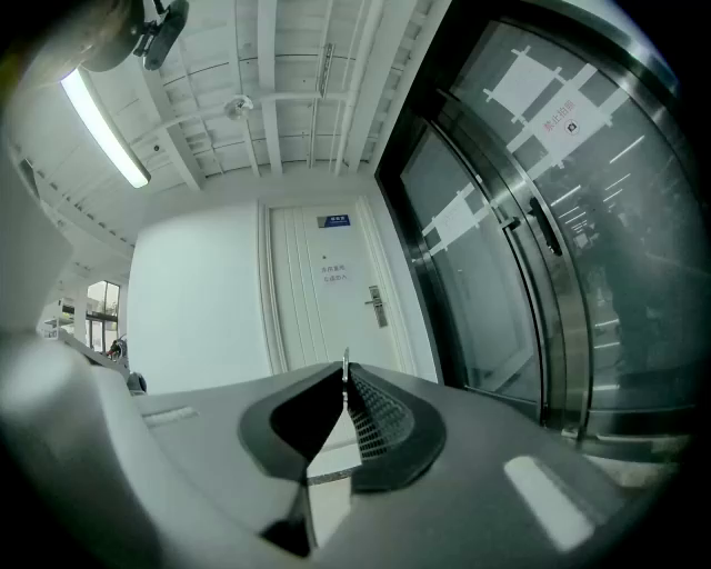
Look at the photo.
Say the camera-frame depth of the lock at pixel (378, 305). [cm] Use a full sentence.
The camera is separated from the lock at pixel (378, 305) by 131.3 centimeters.
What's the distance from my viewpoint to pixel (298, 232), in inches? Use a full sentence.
The estimated depth of pixel (298, 232) from the camera is 53.5 inches.
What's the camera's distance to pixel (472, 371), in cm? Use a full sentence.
From the lens, pixel (472, 371) is about 99.8 centimeters away.
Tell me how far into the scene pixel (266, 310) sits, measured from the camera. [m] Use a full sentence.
The distance from the camera to pixel (266, 310) is 1.102 meters.
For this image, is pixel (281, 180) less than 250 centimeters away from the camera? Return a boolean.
true
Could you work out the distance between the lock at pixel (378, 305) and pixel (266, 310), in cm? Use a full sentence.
A string stretched from the lock at pixel (378, 305) to pixel (266, 310) would measure 84.4 centimeters.
